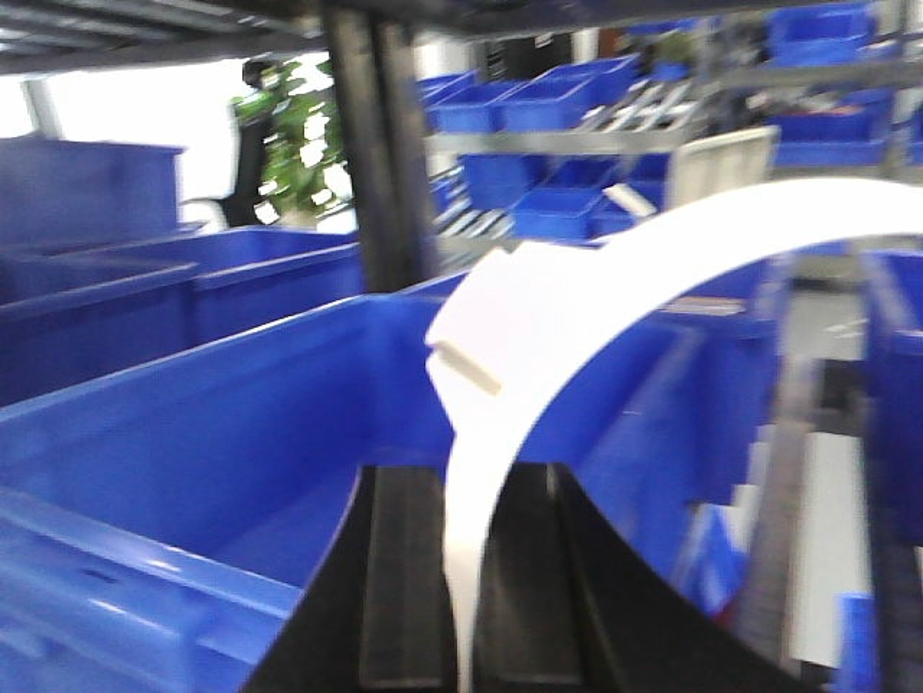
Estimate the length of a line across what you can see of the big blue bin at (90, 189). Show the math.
True span ≈ 13.8 cm
Opposite edges: (90, 143), (90, 238)
Apparent span = 238 - 143 = 95 px
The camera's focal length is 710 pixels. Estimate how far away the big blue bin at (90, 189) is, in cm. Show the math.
Distance = focal length · true span / apparent span = 710 · 13.8 / 95 = 103.1 cm
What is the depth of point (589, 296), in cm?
10.2
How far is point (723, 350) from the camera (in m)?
0.560
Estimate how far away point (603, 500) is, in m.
0.308
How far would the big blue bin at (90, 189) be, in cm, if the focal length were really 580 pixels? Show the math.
Distance = focal length · true span / apparent span = 580 · 13.8 / 95 = 84.3 cm
